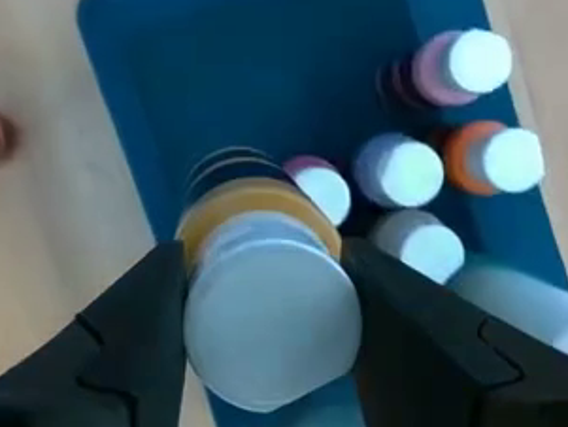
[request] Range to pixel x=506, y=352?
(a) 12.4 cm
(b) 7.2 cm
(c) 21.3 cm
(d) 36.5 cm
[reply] b
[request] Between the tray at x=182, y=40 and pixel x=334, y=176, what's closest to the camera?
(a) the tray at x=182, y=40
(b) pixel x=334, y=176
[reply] b
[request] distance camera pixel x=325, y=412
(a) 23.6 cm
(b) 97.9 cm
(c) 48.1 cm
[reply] a
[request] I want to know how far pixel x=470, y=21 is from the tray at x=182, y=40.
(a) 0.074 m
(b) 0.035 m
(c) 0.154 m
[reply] c
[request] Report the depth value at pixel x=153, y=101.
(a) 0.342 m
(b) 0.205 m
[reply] a
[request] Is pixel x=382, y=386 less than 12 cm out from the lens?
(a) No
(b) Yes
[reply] b
